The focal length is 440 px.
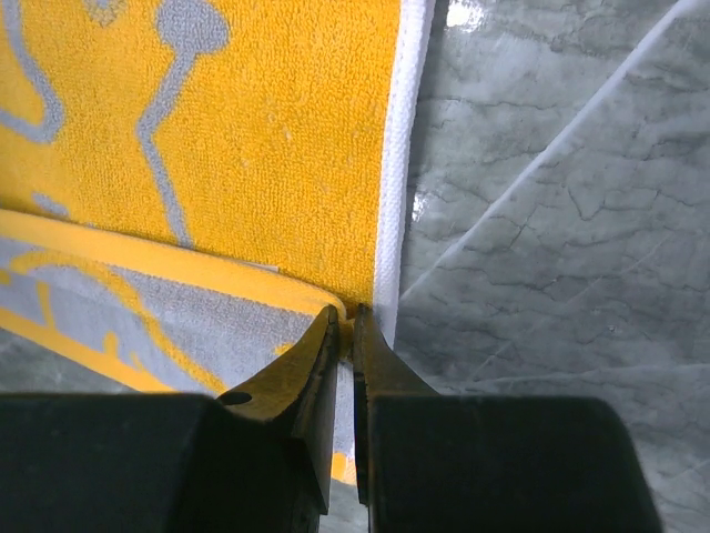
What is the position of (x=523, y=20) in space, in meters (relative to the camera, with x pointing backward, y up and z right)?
(-0.105, 0.059, 0.039)

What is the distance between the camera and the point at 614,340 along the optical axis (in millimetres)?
124

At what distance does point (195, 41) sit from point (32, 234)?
133 mm

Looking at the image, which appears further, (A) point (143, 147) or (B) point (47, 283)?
(B) point (47, 283)

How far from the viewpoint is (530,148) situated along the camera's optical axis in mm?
115

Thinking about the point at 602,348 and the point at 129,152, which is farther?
the point at 129,152

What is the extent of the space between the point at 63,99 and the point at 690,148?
7.87 inches

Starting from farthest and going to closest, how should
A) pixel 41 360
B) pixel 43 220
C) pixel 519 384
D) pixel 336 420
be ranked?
pixel 41 360
pixel 43 220
pixel 519 384
pixel 336 420

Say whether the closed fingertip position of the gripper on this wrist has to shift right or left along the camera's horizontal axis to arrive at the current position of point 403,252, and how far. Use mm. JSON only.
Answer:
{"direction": "right", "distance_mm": 18}

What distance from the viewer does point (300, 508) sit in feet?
0.232

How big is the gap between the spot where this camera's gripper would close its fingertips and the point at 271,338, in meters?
0.035

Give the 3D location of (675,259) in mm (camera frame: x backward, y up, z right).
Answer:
(-111, 1, 80)

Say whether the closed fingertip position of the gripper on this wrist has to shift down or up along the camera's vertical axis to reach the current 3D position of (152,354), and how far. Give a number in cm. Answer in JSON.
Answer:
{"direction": "down", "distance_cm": 2.4}

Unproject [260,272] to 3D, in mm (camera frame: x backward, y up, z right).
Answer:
(-156, -3, -37)

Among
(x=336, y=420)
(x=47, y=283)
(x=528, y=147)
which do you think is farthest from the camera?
(x=47, y=283)

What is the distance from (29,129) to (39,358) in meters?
0.148

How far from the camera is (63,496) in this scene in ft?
0.097

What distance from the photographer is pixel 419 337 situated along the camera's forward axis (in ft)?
0.487

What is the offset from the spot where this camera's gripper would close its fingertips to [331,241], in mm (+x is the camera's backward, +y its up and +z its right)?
(9, 26, -5)

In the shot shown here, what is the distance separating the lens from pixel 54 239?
0.194m

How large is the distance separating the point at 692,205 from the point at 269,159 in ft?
0.383

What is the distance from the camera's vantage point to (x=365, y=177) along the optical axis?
128 mm

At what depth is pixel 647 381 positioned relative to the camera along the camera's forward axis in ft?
0.409

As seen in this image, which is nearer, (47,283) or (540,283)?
(540,283)

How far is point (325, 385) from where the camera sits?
84mm

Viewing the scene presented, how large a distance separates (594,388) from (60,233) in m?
0.217

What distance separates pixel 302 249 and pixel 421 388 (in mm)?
77
